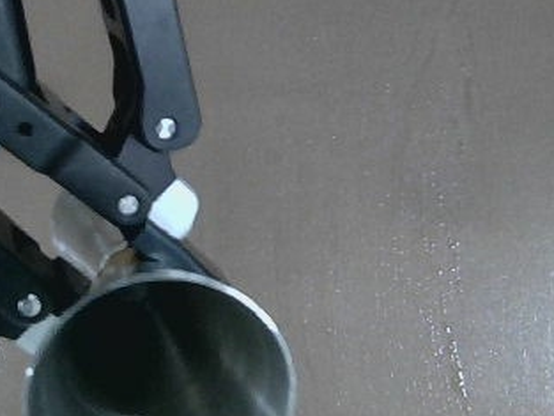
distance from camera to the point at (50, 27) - 13 inches
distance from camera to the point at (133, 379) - 7 inches
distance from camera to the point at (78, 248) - 8 inches
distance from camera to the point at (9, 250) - 7 inches
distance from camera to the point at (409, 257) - 14 inches
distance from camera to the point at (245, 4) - 13 inches
